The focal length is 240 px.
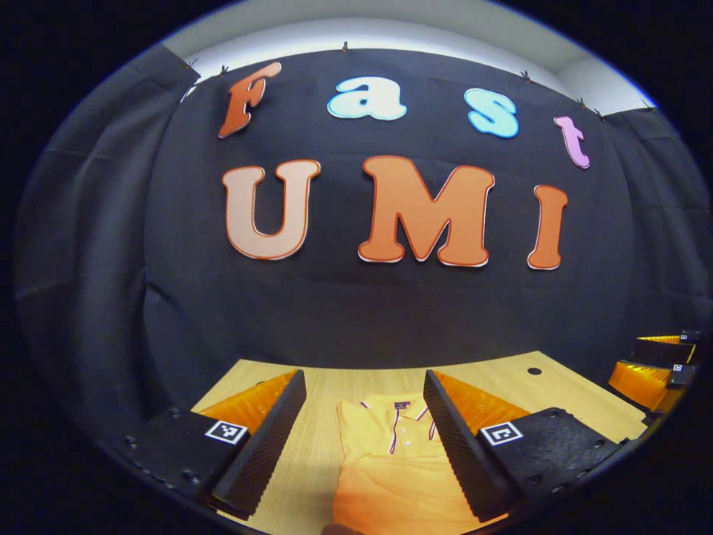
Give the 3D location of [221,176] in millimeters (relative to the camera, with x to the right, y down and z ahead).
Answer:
(-428, -328, 614)

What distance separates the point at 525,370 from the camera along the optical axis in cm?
56.8

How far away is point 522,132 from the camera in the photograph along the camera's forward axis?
0.55m

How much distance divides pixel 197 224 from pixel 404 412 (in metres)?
0.84

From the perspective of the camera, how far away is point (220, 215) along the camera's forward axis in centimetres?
63.3

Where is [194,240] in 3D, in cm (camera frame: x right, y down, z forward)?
(-51.7, -10.1, 62.6)

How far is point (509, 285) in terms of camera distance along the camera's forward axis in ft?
2.12

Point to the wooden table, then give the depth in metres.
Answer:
(336,383), 0.626 metres

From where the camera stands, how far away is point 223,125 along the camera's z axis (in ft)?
1.91

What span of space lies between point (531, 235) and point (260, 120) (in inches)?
38.11

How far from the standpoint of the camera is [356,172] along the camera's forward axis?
0.60 m

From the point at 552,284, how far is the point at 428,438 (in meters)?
0.72

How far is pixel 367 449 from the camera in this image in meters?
0.34

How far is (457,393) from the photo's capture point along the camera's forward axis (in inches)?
4.22

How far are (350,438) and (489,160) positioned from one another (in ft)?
2.99
